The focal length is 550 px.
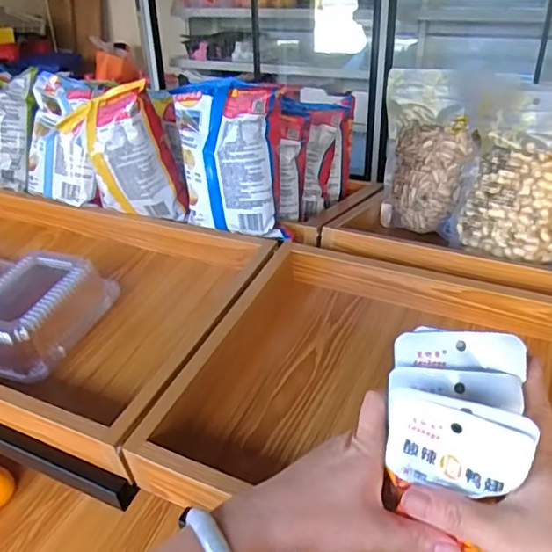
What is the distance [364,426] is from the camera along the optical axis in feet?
1.287

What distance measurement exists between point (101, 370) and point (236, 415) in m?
0.172

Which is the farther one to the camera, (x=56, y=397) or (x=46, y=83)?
(x=46, y=83)

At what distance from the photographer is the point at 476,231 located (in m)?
0.699

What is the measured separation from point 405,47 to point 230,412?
8.360 feet

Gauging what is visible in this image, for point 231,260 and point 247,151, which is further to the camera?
point 231,260

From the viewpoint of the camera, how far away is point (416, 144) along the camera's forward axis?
0.821 m

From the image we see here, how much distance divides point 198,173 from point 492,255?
1.260 feet

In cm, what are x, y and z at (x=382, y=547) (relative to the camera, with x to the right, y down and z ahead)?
(6.9, 17.6, 35.5)

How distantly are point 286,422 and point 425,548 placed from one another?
200 mm

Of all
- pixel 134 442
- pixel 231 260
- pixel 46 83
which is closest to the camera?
pixel 134 442

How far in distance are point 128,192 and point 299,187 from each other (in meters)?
0.233

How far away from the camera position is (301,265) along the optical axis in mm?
677

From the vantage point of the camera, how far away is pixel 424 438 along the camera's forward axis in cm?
35.9

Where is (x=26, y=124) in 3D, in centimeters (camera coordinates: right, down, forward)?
(-39.4, -24.0, 86.5)

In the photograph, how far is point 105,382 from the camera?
1.954 ft

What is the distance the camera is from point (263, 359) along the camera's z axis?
597 mm

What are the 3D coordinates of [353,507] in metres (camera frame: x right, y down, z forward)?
(0.052, 0.156, 0.367)

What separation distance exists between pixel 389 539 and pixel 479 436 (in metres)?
0.092

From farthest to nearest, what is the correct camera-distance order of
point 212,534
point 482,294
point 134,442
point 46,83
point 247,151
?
point 46,83 > point 247,151 > point 482,294 > point 134,442 > point 212,534

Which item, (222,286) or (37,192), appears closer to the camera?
(222,286)

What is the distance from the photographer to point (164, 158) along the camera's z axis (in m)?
0.741

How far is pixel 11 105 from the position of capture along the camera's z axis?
2.805 ft
